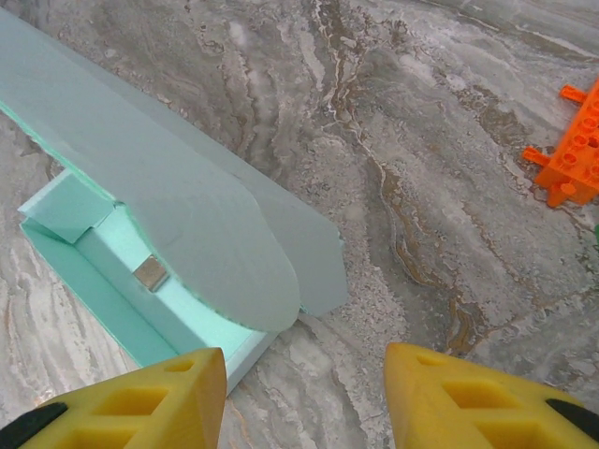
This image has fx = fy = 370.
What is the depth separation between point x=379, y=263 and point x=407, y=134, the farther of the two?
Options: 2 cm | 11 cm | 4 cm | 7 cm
4 cm
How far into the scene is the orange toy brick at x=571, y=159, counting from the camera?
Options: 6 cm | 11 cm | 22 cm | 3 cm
22 cm
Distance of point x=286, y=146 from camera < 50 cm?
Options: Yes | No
Yes
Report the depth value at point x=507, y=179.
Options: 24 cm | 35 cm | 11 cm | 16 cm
24 cm
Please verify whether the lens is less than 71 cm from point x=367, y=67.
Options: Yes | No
Yes
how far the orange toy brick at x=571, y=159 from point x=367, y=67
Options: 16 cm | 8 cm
16 cm
